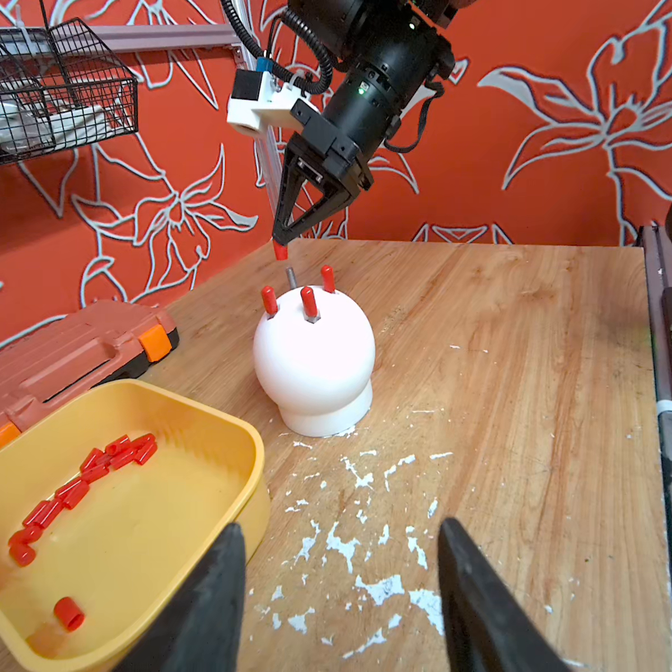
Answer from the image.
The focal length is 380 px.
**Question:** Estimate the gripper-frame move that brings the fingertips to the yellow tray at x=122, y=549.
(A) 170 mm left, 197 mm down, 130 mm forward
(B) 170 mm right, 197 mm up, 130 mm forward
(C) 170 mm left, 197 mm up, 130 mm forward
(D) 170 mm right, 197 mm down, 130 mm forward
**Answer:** A

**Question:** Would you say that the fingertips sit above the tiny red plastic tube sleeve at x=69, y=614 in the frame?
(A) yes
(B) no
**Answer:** A

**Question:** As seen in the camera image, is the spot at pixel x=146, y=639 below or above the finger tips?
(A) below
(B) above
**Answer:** A

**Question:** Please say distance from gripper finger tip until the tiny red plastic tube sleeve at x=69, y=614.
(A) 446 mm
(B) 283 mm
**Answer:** B

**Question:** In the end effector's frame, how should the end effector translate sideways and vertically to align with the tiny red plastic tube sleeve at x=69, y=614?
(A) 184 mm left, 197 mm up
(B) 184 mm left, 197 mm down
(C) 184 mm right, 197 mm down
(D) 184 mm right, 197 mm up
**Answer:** B

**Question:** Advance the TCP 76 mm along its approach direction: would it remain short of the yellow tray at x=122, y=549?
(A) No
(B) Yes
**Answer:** B

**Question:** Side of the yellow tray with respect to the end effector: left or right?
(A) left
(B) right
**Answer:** A

